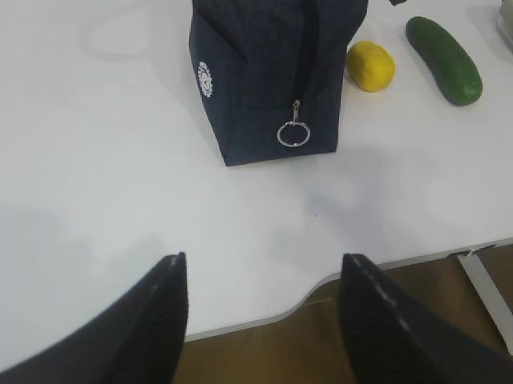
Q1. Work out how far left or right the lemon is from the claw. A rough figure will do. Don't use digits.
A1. Right five inches.

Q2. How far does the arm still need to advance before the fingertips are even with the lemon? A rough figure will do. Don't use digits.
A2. Fourteen inches.

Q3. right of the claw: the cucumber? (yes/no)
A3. Yes.

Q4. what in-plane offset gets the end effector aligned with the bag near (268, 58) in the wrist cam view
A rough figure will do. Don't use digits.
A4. Right zero inches, up two inches.

